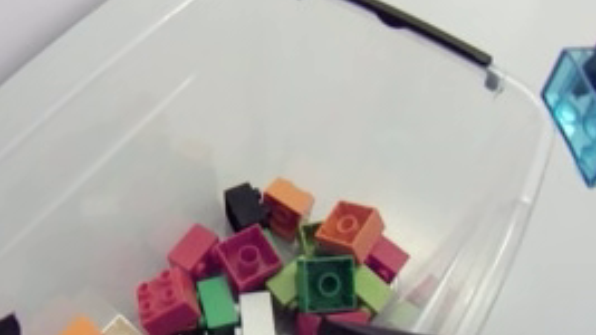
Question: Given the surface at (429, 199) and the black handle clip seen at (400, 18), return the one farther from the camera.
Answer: The surface at (429, 199).

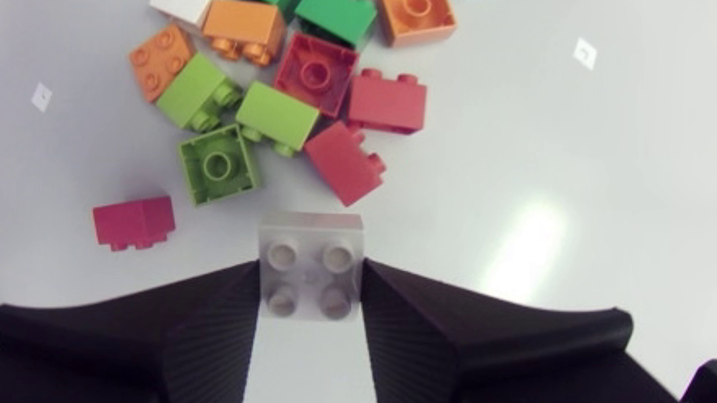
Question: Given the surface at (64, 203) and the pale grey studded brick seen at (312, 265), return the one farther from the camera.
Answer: The surface at (64, 203).

